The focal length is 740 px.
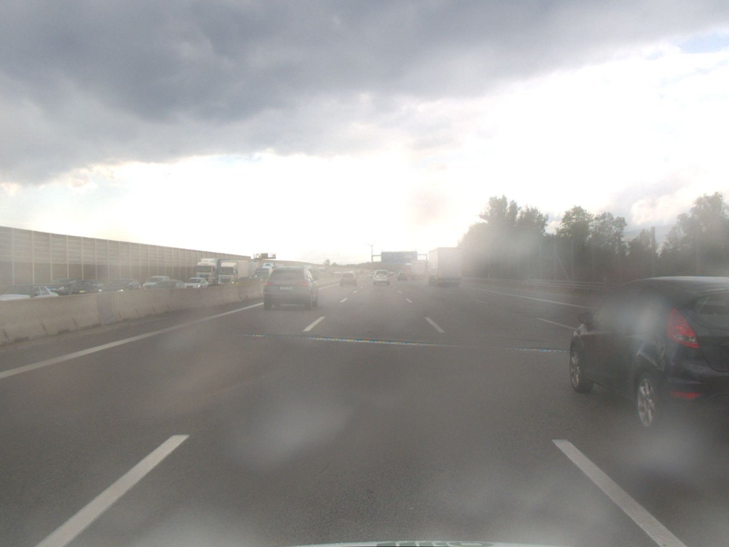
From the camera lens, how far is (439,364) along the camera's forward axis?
12.1m

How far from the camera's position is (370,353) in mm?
13993

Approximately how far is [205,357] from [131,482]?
804 cm

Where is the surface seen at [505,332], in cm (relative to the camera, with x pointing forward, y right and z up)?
(1881, 364, -144)

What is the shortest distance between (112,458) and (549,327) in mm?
15960

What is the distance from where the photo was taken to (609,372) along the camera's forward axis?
8181 millimetres

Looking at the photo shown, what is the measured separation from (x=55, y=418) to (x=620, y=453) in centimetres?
568

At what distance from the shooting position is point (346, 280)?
78.1m

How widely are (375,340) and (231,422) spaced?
370 inches

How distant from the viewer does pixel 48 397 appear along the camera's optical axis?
9173 millimetres

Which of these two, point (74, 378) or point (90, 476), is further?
point (74, 378)

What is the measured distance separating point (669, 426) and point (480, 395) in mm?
2461

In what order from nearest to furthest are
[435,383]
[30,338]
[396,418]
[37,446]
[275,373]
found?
1. [37,446]
2. [396,418]
3. [435,383]
4. [275,373]
5. [30,338]

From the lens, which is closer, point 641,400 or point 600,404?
point 641,400

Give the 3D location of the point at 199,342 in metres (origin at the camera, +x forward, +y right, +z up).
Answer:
(16.30, -3.61, -1.44)

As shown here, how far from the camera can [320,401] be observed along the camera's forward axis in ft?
29.1

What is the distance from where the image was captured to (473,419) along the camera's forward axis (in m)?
7.74

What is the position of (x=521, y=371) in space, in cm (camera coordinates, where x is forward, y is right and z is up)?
(1110, 239, -143)

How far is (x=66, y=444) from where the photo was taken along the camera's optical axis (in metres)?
6.67

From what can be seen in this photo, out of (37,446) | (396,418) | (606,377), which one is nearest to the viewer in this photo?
(37,446)

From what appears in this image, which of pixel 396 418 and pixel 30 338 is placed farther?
pixel 30 338

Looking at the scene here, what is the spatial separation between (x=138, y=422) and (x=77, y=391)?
2373 millimetres

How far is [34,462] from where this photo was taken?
6.14 meters
